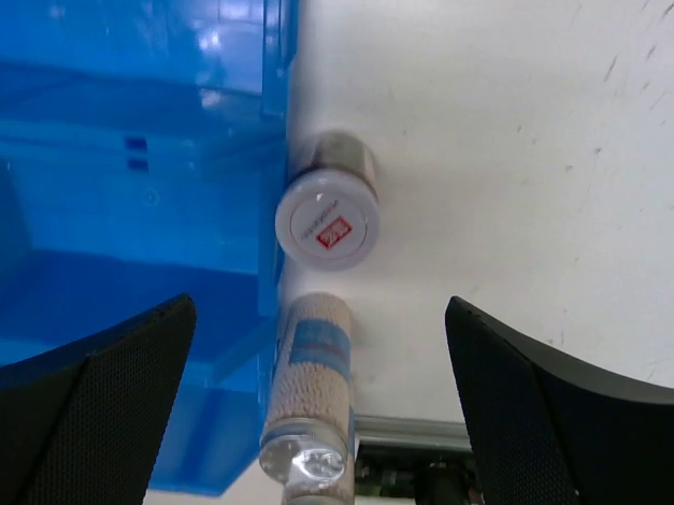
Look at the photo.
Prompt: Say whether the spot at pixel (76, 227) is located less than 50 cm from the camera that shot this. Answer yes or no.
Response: yes

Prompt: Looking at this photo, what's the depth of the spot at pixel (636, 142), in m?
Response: It's 0.304 m away.

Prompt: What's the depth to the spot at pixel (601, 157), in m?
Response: Estimated at 0.311 m.

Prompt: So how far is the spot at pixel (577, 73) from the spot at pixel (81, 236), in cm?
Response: roughly 40.5 cm

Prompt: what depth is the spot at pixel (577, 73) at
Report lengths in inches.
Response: Close to 11.1 in.

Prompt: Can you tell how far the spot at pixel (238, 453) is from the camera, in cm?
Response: The spot at pixel (238, 453) sits about 38.4 cm away.

